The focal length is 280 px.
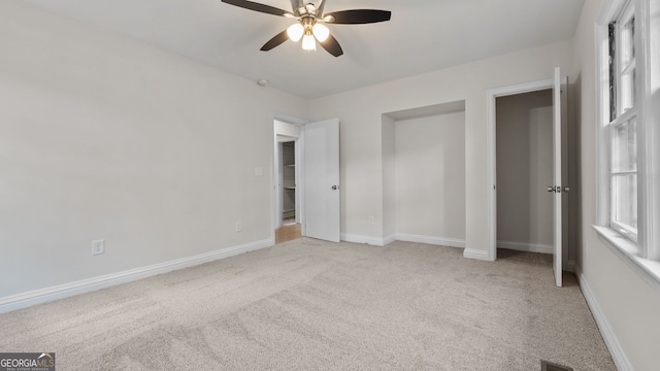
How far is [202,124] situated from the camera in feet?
11.1

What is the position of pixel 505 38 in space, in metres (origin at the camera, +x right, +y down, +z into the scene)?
(1.81, -1.51, 2.89)

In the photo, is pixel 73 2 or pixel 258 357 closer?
pixel 258 357

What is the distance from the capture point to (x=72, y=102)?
8.01ft

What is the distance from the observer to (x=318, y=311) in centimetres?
208

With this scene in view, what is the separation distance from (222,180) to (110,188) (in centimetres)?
117

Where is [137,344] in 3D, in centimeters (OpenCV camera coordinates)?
(-115, 95, 168)

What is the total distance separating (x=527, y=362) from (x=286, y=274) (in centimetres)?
209

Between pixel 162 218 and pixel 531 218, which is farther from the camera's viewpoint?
pixel 531 218

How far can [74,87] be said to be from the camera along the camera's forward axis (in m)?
2.46

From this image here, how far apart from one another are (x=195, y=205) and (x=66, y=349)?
184cm

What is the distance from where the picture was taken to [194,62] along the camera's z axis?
331 cm

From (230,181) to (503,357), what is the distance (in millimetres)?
3283

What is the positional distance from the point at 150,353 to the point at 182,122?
2417mm

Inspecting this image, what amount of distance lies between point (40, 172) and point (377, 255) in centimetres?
343

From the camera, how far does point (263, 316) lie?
2.01 metres

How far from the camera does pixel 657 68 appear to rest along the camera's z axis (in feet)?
3.78

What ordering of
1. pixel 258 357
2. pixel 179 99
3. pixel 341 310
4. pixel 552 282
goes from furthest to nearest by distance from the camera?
pixel 179 99
pixel 552 282
pixel 341 310
pixel 258 357

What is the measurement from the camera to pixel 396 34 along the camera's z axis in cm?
276

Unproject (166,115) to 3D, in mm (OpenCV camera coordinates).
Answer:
(-1783, -759, 3059)

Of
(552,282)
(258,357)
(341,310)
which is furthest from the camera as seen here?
(552,282)

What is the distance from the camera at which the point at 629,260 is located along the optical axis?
51.3 inches
